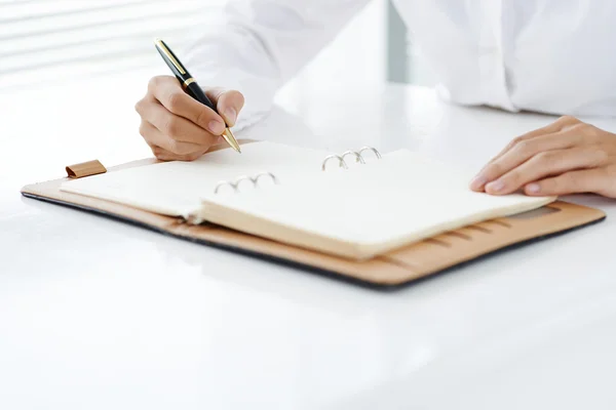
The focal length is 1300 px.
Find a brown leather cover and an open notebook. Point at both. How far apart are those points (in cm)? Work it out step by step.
Brown leather cover: pixel (334, 265), depth ≈ 77.5 cm
Open notebook: pixel (311, 195), depth ≈ 85.9 cm
Offset across the image ≈ 4.5 cm
Depth offset = 85.9 - 77.5 = 8.4 cm
Distance = √(offset across the image² + depth offset²) = √(4.5² + 8.4²) = 9.5 cm
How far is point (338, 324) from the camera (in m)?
0.73
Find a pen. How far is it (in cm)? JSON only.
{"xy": [191, 86], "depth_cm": 108.7}
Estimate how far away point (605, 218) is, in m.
0.89
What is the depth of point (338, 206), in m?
0.83
